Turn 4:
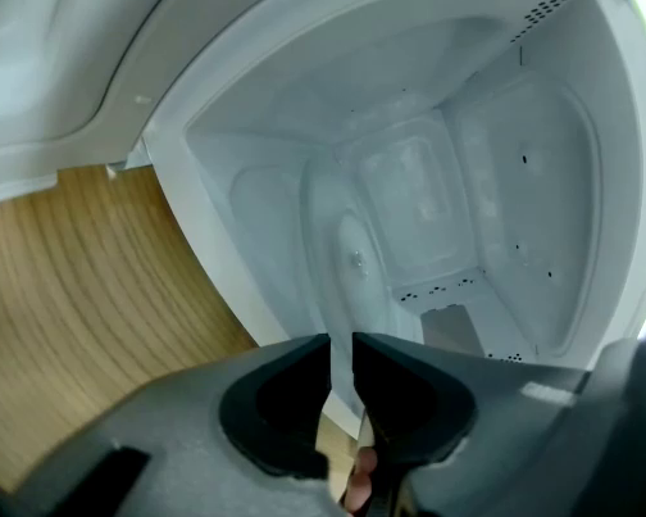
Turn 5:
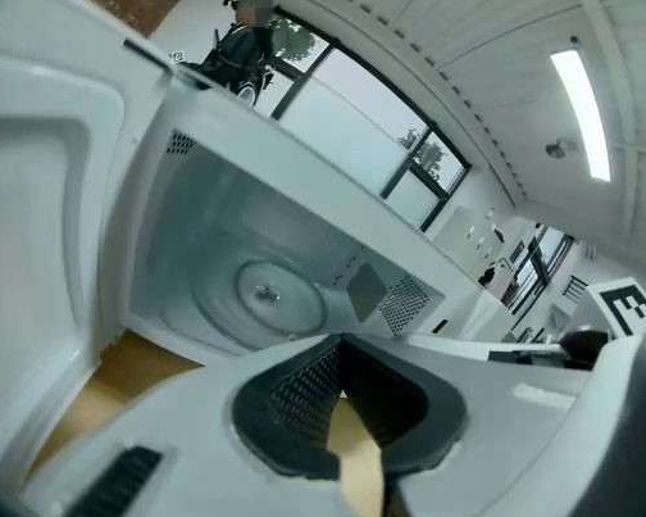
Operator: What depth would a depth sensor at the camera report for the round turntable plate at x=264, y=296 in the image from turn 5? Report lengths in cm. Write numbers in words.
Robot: thirty centimetres
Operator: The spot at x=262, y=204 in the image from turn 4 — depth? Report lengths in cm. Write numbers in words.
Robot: ten centimetres
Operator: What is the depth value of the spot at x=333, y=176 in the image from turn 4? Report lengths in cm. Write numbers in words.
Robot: twenty-three centimetres
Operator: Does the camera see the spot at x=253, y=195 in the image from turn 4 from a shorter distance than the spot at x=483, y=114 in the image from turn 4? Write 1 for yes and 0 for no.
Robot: 1
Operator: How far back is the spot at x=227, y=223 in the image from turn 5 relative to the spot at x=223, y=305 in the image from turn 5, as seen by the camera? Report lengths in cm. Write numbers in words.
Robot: thirteen centimetres
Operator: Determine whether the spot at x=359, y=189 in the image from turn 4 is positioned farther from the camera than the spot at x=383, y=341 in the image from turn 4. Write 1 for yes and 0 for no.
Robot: 1
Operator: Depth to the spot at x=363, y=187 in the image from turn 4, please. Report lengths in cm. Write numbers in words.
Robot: twenty-nine centimetres
